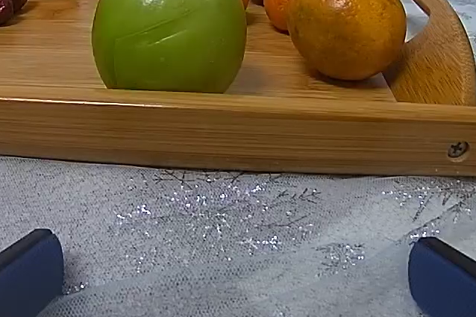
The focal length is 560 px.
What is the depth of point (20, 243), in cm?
11.8
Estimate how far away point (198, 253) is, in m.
0.161
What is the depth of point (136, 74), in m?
0.189
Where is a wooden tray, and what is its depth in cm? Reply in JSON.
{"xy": [22, 91], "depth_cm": 18.3}
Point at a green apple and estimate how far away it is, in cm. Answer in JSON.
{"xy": [167, 27], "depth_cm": 18.5}
